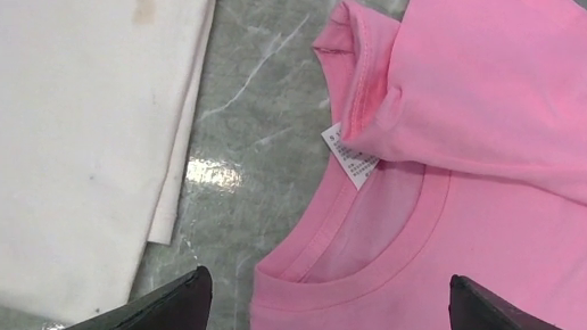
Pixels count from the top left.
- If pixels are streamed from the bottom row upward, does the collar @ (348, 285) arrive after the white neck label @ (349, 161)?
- No
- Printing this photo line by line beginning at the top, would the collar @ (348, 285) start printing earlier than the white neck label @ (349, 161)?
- No
